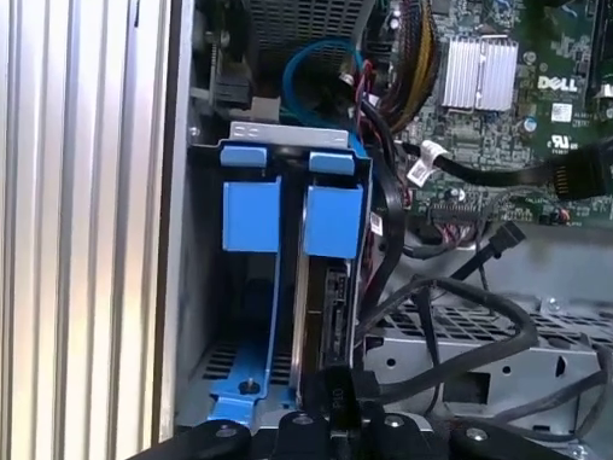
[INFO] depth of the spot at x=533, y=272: 337 millimeters
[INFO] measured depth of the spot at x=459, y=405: 246 millimeters
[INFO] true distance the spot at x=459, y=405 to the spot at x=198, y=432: 178 millimeters
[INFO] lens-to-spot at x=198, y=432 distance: 109 millimeters
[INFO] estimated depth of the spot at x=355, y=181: 183 millimeters
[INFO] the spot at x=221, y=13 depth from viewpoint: 191 millimeters
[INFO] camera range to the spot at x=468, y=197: 318 millimeters
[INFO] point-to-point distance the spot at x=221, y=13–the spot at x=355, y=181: 86 millimeters
